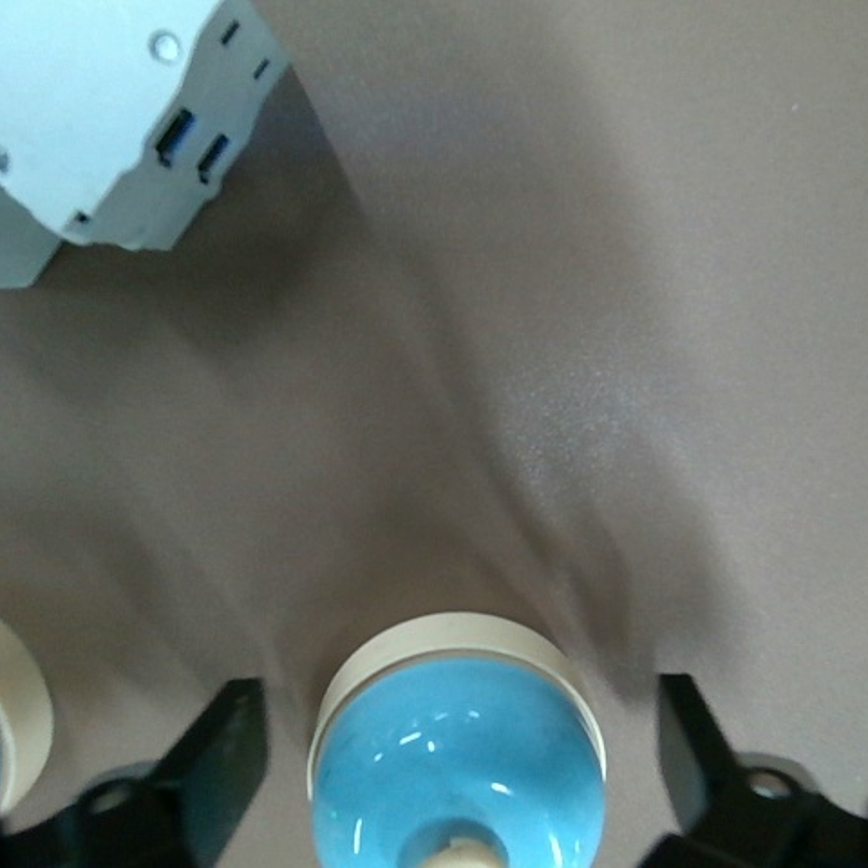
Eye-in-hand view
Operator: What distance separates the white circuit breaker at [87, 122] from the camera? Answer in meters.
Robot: 0.096 metres
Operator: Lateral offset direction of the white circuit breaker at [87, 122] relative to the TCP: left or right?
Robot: left
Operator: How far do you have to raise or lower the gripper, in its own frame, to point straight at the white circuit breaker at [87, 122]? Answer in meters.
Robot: up 0.111 metres
